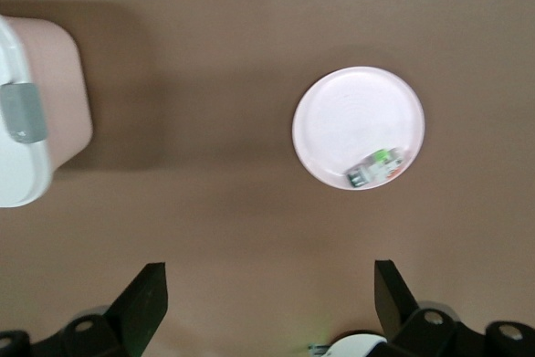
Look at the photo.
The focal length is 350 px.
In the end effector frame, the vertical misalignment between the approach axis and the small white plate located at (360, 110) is 2.4 in up.
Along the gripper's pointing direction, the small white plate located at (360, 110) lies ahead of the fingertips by 14.0 in.
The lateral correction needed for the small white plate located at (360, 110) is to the right.
